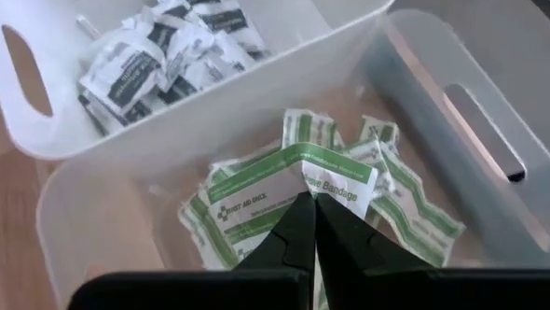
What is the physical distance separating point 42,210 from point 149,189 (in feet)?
0.28

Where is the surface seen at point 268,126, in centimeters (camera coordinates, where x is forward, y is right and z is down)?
(18.7, -0.4, -1.8)

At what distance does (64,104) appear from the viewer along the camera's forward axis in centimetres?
17.6

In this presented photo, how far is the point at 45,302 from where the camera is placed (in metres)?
0.19

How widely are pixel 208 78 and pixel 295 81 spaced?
0.205 ft

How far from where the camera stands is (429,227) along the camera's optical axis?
180 mm

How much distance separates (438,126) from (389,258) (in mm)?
136

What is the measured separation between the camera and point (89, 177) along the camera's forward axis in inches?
5.41

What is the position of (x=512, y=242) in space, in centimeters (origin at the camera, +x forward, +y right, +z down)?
(15.6, 12.8, 4.7)

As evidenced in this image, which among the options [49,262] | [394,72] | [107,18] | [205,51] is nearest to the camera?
[49,262]

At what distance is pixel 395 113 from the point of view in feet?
0.64

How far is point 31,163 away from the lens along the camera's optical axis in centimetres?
21.2

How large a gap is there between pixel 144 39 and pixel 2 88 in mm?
84

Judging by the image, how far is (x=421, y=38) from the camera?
14.4 centimetres

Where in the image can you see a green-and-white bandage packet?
(293, 180)

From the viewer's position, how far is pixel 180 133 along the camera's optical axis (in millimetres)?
151

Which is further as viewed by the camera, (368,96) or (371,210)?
(368,96)
